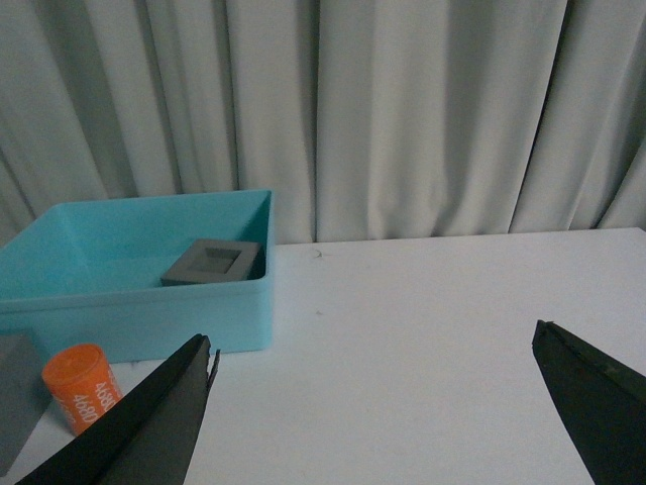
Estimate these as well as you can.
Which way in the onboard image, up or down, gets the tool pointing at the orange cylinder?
Down
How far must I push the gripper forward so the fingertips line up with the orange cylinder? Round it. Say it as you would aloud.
Fifteen centimetres
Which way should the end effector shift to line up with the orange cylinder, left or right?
Left
